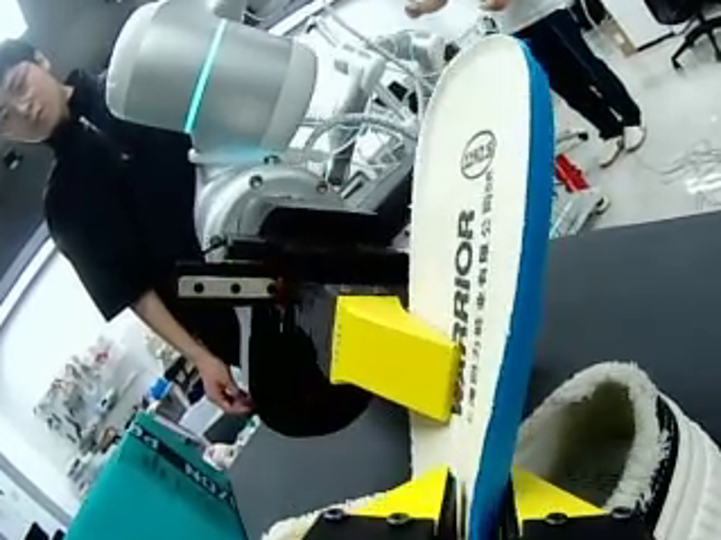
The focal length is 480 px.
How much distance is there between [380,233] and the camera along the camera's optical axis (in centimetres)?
22.5

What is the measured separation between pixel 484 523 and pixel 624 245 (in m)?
0.232

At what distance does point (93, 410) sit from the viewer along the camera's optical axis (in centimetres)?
378.9

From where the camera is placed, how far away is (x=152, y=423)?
1.705 ft

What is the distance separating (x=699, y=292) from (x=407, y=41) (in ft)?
5.217

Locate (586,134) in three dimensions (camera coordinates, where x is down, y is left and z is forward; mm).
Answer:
(-858, -1337, 2604)

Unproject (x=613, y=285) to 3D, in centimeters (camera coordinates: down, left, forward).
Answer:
(0.8, -14.3, 24.5)

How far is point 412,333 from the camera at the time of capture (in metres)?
0.122

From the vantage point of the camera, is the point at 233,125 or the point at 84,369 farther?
the point at 84,369

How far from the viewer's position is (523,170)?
0.320ft

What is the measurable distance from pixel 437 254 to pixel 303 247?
7.9 centimetres

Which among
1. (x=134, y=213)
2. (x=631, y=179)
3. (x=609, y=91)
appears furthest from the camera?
(x=609, y=91)

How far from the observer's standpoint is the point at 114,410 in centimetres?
385.5

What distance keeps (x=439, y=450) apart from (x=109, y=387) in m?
4.554

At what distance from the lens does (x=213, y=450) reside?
131.5cm

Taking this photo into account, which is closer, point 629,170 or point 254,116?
point 254,116

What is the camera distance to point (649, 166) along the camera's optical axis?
6.010ft

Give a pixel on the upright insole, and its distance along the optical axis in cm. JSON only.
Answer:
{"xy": [473, 220], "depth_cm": 11.4}
